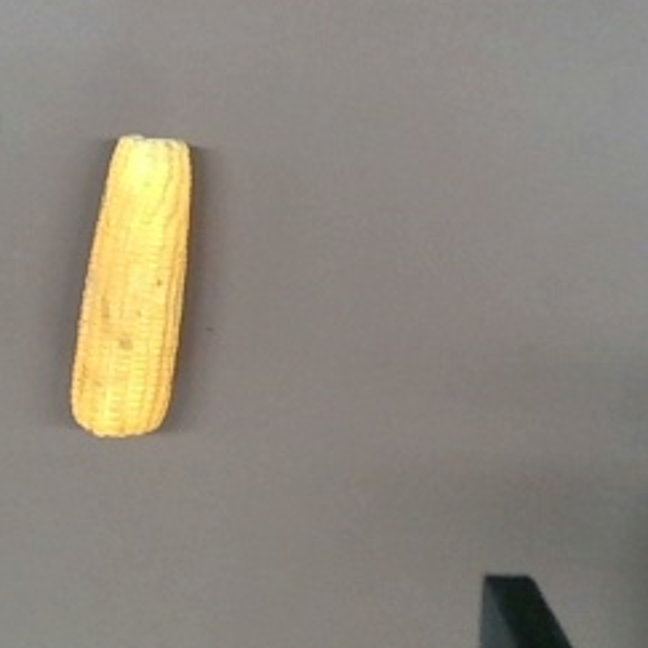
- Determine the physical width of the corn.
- 4.9 cm.
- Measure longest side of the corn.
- 14.9 cm.
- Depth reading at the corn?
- 51.0 cm.
